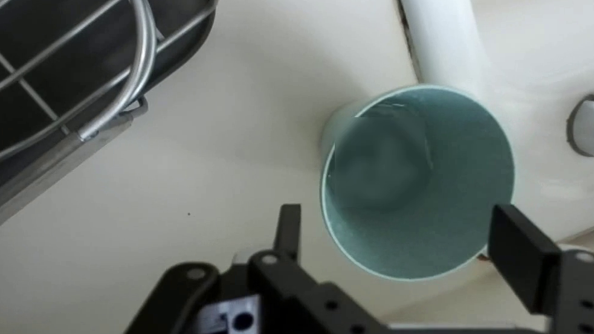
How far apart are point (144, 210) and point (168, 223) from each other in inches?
0.76

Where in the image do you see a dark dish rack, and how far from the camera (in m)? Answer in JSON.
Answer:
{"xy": [47, 59], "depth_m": 0.249}

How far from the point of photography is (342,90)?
306mm

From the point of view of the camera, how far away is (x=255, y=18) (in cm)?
29.1

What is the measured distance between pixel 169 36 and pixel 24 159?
110 millimetres

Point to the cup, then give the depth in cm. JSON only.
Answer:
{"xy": [418, 198], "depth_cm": 27.9}

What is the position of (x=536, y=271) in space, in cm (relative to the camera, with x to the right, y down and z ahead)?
(7.0, 3.1, 12.7)

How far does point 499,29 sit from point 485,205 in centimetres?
15.4

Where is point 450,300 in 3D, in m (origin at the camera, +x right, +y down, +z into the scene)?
(0.122, 0.106, 0.346)

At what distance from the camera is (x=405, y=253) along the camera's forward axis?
0.731 ft

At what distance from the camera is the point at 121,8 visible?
0.244 meters

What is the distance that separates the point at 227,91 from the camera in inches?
11.82

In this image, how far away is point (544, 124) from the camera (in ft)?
1.040

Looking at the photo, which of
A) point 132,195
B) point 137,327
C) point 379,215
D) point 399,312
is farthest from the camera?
point 399,312

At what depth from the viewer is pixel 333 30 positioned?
29.6cm

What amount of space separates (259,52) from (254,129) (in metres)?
0.052

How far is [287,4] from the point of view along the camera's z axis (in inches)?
11.43

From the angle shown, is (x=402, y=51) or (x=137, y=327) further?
(x=402, y=51)

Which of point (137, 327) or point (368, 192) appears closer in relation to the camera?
point (137, 327)
